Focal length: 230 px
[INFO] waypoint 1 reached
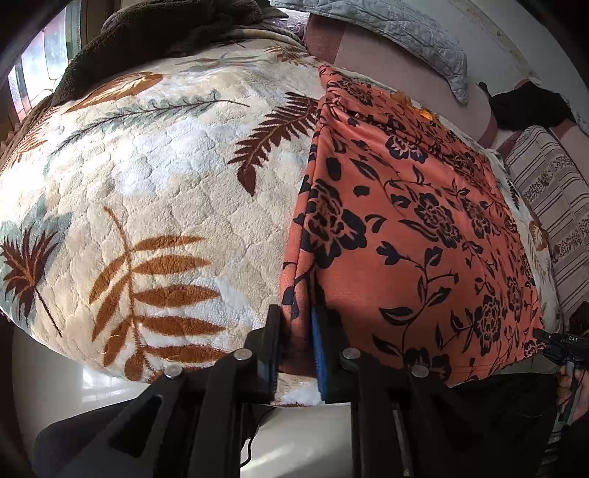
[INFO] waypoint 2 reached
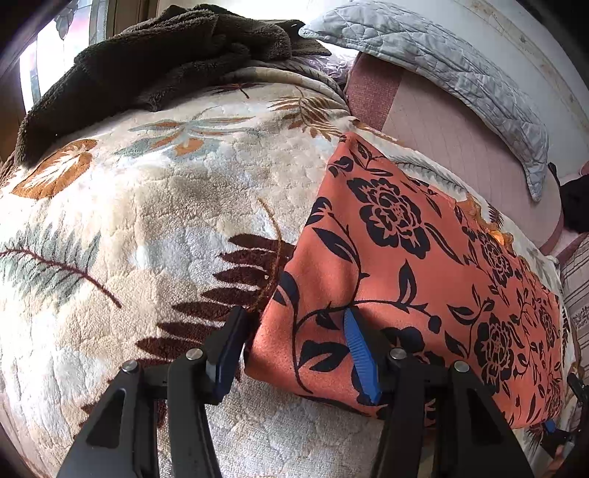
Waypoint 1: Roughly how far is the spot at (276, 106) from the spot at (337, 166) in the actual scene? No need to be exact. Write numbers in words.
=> Eleven centimetres
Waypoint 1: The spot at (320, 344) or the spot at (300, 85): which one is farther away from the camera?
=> The spot at (300, 85)
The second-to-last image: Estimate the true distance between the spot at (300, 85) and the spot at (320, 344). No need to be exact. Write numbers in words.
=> Thirty-six centimetres
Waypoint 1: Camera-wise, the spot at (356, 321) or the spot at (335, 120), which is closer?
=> The spot at (356, 321)
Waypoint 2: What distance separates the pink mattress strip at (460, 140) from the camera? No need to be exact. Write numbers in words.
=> Thirty-three centimetres
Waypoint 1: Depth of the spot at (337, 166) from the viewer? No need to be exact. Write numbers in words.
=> Nineteen centimetres
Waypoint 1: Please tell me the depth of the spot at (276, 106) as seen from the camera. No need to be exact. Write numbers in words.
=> Twenty-two centimetres
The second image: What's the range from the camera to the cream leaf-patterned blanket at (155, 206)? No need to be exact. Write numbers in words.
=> Thirteen centimetres
